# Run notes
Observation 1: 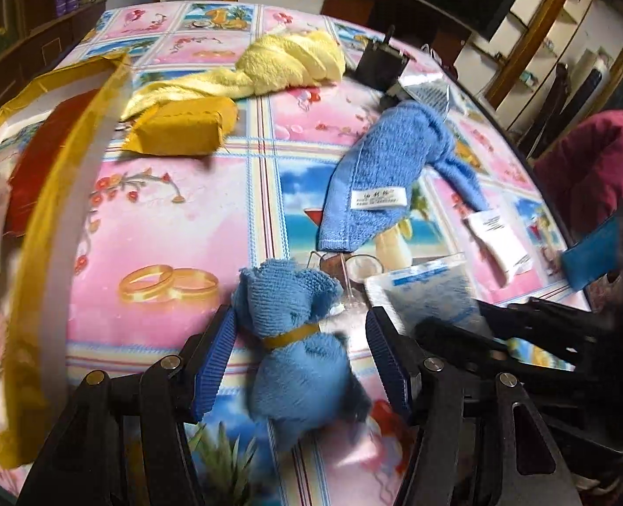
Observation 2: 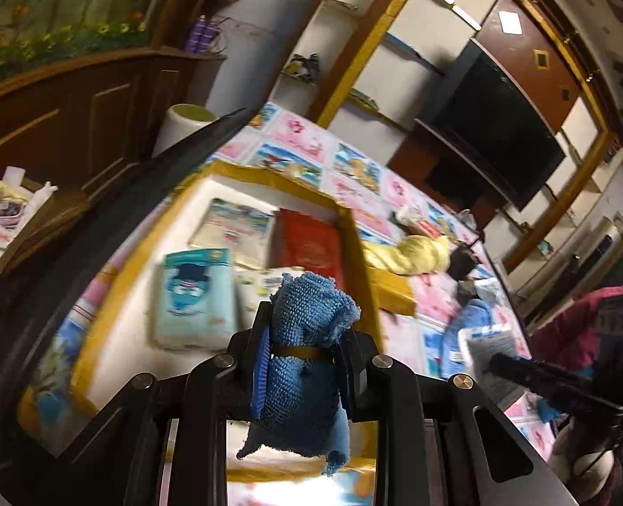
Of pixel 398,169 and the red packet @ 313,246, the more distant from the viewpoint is pixel 398,169.
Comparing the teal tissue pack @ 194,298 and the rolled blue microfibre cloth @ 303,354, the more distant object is the teal tissue pack.
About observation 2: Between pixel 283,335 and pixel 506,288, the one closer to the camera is pixel 283,335.
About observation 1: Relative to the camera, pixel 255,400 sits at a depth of 100 millimetres.
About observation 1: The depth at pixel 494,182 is 270 millimetres.
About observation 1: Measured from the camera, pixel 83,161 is 106 millimetres away.
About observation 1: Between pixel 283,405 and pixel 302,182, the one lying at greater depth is pixel 302,182.
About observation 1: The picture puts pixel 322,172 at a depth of 188 millimetres.
